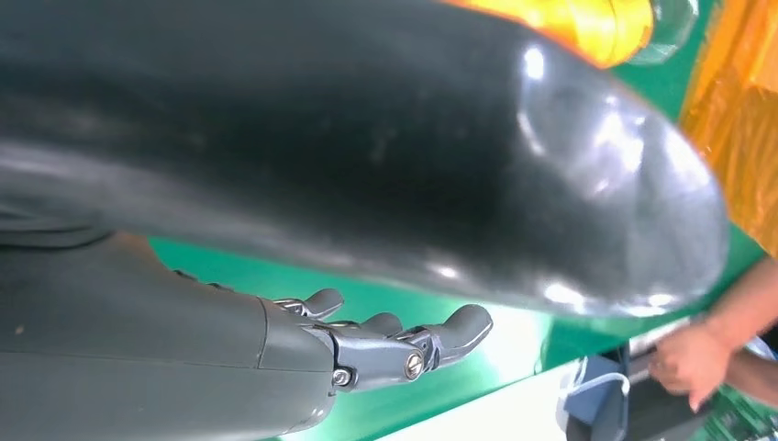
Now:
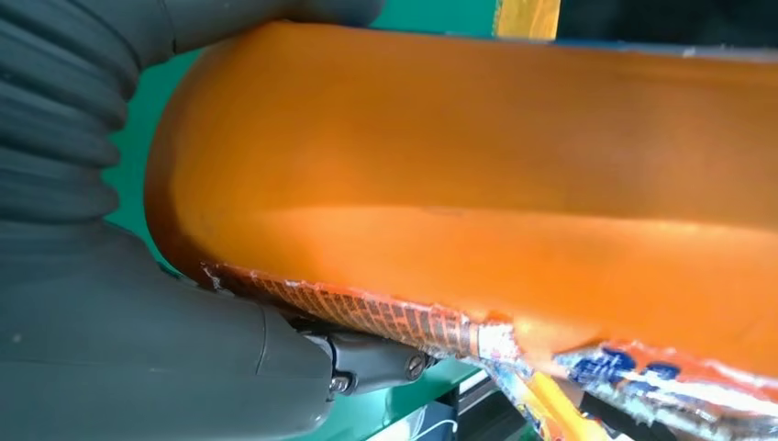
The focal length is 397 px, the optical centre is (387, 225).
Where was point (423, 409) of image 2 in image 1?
[583, 360]
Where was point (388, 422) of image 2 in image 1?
[540, 369]
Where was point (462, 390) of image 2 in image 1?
[631, 351]
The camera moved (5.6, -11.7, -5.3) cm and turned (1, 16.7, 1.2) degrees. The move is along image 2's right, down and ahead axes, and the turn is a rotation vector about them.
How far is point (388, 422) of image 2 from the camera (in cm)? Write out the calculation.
Match in image 1: (540, 369)
Lens distortion: small
With the camera's turn undone = (540, 369) rotated by (-1, -16.7, -1.2) degrees = (421, 365)
Disparity in y = 365 - 422 = -57 px
Pixels from centre = 365 - 225 = 140 px
Depth = (focal length * move down - pixels from centre * move ahead) / disparity = (397 * (-11.7) - 140 * (-5.3)) / (-57) = (-4644.9 - (-742)) / (-57) = -3902.9 / (-57) = 68.5 cm
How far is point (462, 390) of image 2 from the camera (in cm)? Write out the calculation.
Match in image 1: (631, 351)
Lens distortion: small
With the camera's turn undone = (631, 351) rotated by (-1, -16.7, -1.2) degrees = (495, 340)
Disparity in y = 340 - 390 = -50 px
Pixels from centre = 340 - 225 = 115 px
Depth = (focal length * move down - pixels from centre * move ahead) / disparity = (397 * (-11.7) - 115 * (-5.3)) / (-50) = (-4644.9 - (-609.5)) / (-50) = -4035.4 / (-50) = 80.7 cm
